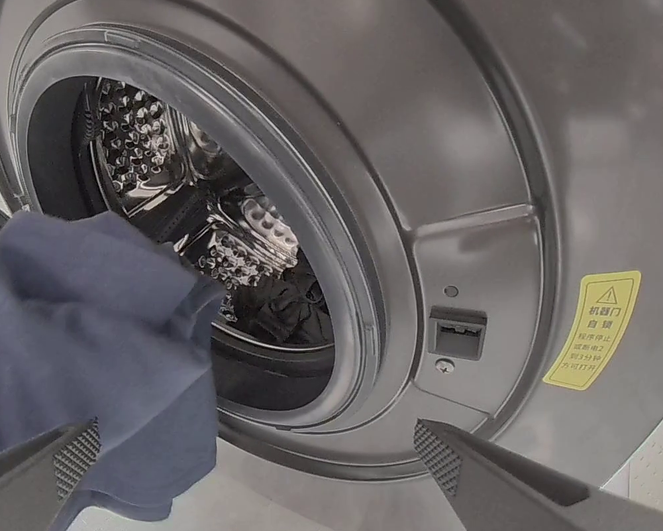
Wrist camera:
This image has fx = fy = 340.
pixel (53, 2) z distance from camera: 4.1 inches
line length pixel (332, 1) to pixel (203, 42): 2.0 inches
farther object (pixel (341, 455) | pixel (281, 36)): pixel (341, 455)
range pixel (504, 439) to pixel (281, 36): 7.8 inches
